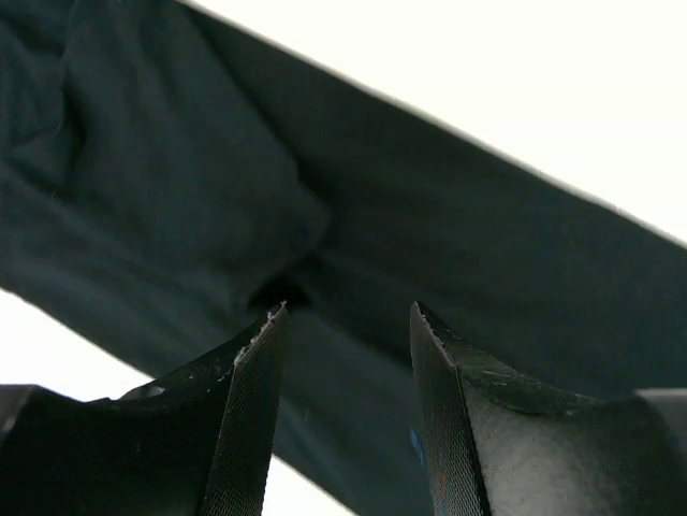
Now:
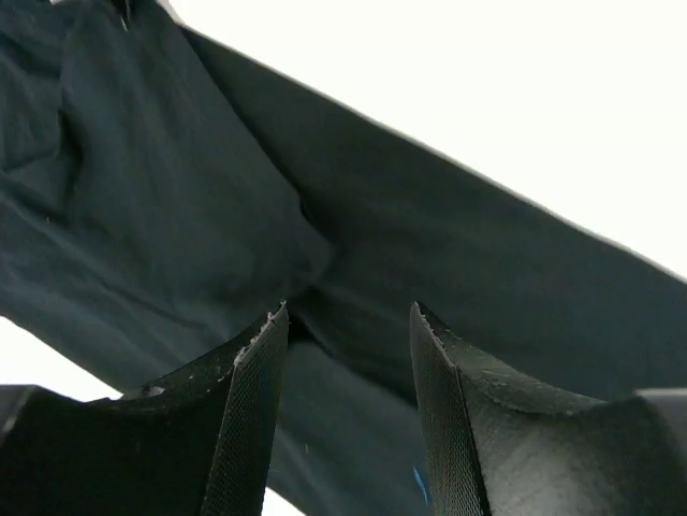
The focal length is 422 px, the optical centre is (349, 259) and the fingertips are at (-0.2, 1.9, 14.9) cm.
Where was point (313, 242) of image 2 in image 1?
[311, 210]
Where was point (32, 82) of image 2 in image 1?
[35, 59]
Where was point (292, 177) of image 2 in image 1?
[291, 147]
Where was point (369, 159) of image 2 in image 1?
[367, 128]
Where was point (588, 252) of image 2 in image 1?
[585, 215]
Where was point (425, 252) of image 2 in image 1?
[420, 216]
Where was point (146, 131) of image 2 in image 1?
[148, 105]
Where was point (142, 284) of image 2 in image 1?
[145, 256]
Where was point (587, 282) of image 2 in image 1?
[584, 244]
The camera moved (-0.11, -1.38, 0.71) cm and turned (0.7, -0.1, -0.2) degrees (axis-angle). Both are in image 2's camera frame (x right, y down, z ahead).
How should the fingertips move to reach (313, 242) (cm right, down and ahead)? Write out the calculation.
Same point in image 1: (311, 210)
Lens distortion: small
Without the rotation = (311, 210) rotated by (-0.7, 0.1, 0.2) degrees = (312, 215)
Parallax in y = 215 - 242 = -27 px
Pixels from centre = 215 - 259 = -44 px
Depth = (focal length * move down - pixels from centre * move ahead) / parallax = (422 * (-1.38) - (-44) * 0.71) / (-27) = (-582.36 - (-31.24)) / (-27) = -551.12 / (-27) = 20.4 cm
Right of the camera = (x - centre x) * depth / focal length = (313 - 349) * 20.4 / 422 = -1.7 cm
Down from the camera = (y - centre y) * depth / focal length = (242 - 259) * 20.4 / 422 = -0.8 cm
From the fingertips = (right, down, depth) - fingertips = (-1.7, -0.8, 20.4) - (-0.2, 1.9, 14.9) = (-1.5, -2.7, 5.5) cm
If I closed now, would that point be between the fingertips? no
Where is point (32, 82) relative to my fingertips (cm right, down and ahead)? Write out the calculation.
Same point in image 1: (35, 59)
Lens distortion: small
Without the rotation = (35, 59) rotated by (-0.7, 0.1, 0.2) degrees = (39, 64)
Parallax in y = 64 - 82 = -18 px
Pixels from centre = 64 - 259 = -195 px
Depth = (focal length * move down - pixels from centre * move ahead) / parallax = (422 * (-1.38) - (-195) * 0.71) / (-18) = (-582.36 - (-138.45)) / (-18) = -443.91 / (-18) = 24.7 cm
Right of the camera ≈ -18.8 cm
Down from the camera ≈ -10.5 cm
From the fingertips = (right, down, depth) - fingertips = (-18.8, -10.5, 24.7) - (-0.2, 1.9, 14.9) = (-18.6, -12.4, 9.8) cm
If I closed now, would that point be between the fingertips? no
